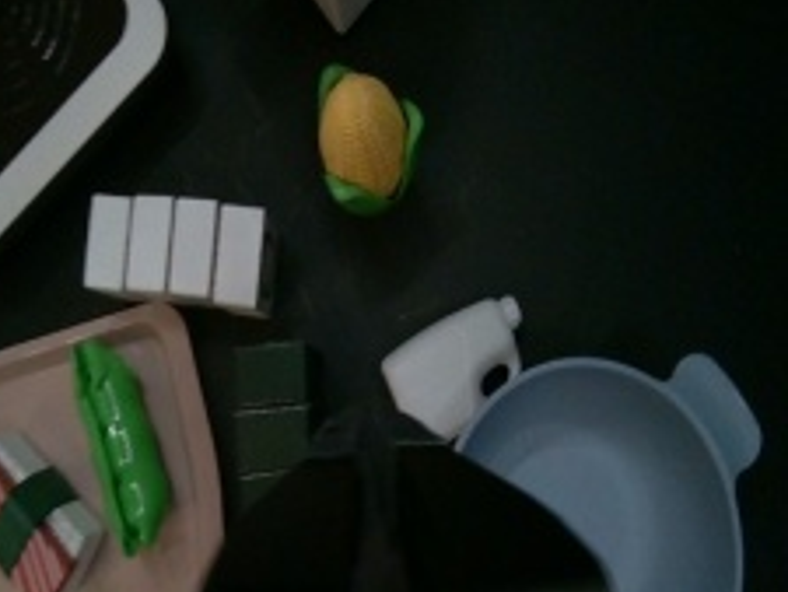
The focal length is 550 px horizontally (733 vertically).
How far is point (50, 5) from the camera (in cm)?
28.3
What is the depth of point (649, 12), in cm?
27.7
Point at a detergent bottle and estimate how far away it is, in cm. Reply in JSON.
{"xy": [446, 362], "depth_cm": 26.0}
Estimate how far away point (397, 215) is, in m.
0.292
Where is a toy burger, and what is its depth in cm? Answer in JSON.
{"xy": [365, 131], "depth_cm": 22.4}
